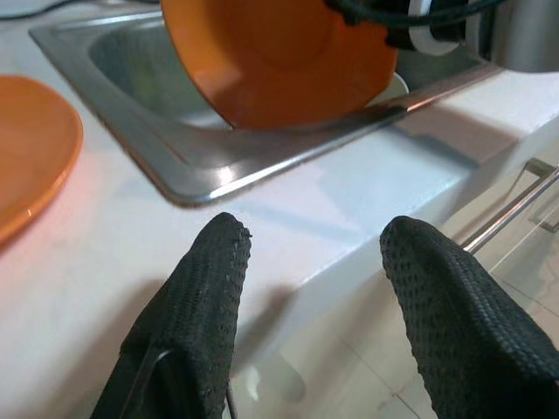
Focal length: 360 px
Q: If I'm looking through this camera, how far away is point x=442, y=296 (cm)? Just the number.
A: 6.9
Q: I'd like the distance from the camera to point x=317, y=52. Use cm. Just the number.
A: 30.3
Q: Find the depth of point x=503, y=124. Use cm. Just the number.
A: 26.5
Q: From where this photo was taken, how far away is point x=272, y=168 (cm)? Just the number.
A: 20.3
Q: How far off is point x=346, y=231 from point x=272, y=168 (cm)? Just the number.
A: 5.8
